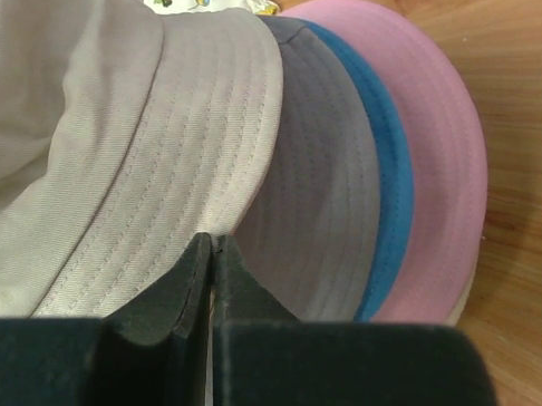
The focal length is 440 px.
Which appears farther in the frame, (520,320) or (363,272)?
(520,320)

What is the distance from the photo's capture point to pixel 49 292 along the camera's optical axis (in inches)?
5.63

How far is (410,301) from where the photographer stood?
0.715 feet

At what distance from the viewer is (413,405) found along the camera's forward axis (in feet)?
0.10

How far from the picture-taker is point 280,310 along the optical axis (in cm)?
8.5

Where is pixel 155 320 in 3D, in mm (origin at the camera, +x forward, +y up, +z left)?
(76, -21, 21)

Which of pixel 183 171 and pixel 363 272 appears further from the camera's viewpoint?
pixel 363 272

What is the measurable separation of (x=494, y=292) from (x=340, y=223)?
0.521ft

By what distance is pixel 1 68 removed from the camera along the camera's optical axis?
146 millimetres

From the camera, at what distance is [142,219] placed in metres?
0.15

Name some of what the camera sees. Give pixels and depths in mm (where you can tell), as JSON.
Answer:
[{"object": "grey hat", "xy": [317, 170], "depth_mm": 189}, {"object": "blue hat", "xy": [388, 181]}, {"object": "pink hat", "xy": [439, 146]}]

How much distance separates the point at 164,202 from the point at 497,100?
0.28 meters

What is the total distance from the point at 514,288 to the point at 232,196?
22.0 cm

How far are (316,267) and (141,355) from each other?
15.0 cm

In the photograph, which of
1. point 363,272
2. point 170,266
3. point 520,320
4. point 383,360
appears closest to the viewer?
point 383,360

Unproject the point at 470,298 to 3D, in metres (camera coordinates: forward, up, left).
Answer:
(0.302, -0.063, -0.132)

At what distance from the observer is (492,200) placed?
1.012 ft

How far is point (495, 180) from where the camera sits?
0.31 meters
